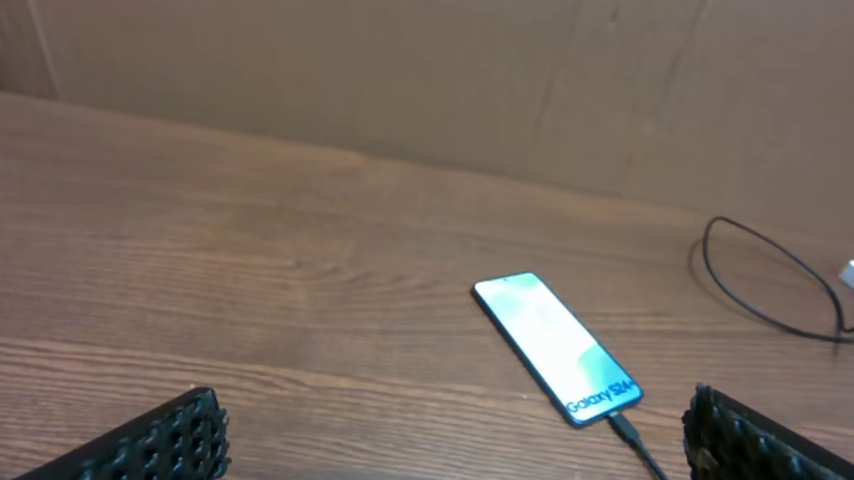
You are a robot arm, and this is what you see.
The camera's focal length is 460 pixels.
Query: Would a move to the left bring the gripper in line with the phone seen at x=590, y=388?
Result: no
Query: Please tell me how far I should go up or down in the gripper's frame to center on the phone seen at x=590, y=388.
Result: down by 17.8 cm
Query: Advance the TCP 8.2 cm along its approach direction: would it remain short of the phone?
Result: yes
